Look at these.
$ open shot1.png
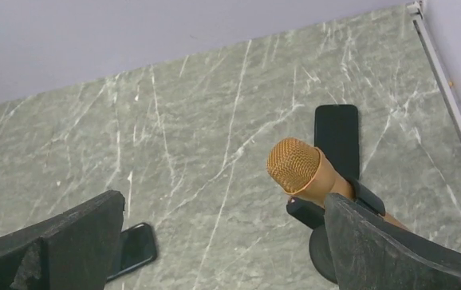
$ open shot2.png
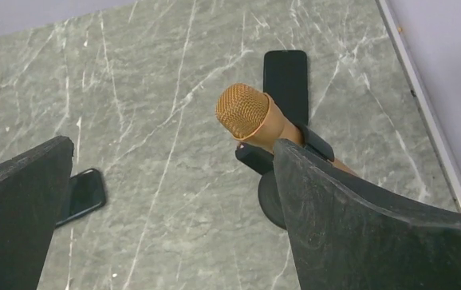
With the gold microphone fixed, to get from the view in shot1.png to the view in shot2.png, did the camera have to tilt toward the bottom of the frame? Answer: Yes.
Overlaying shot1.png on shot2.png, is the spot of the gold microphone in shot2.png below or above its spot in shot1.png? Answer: Above.
